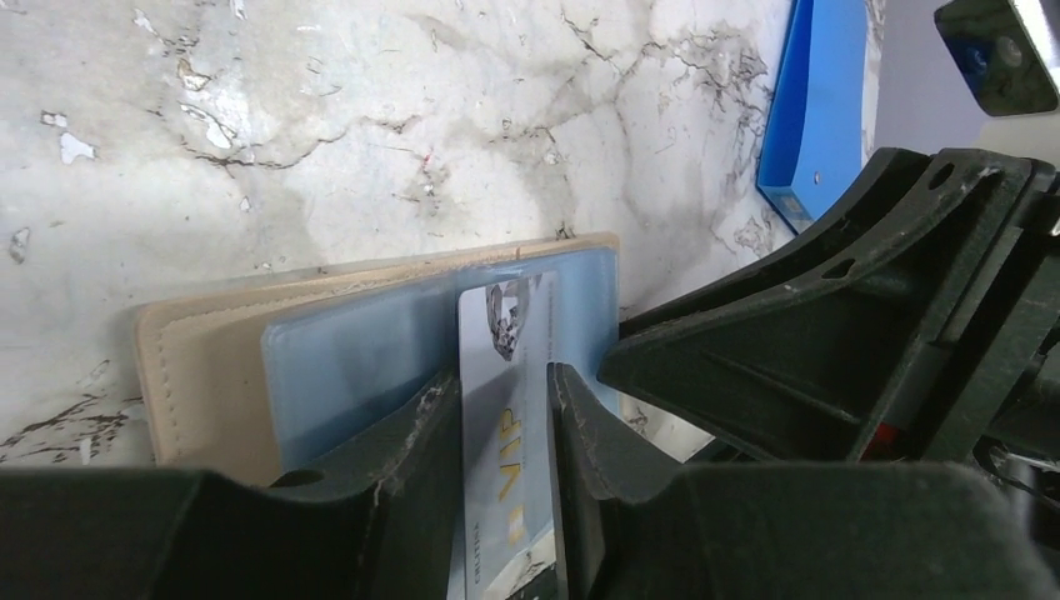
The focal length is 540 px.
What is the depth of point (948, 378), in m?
0.149
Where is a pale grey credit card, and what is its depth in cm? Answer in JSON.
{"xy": [505, 309], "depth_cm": 15.1}
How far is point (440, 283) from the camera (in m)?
0.142
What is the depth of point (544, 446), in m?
0.174
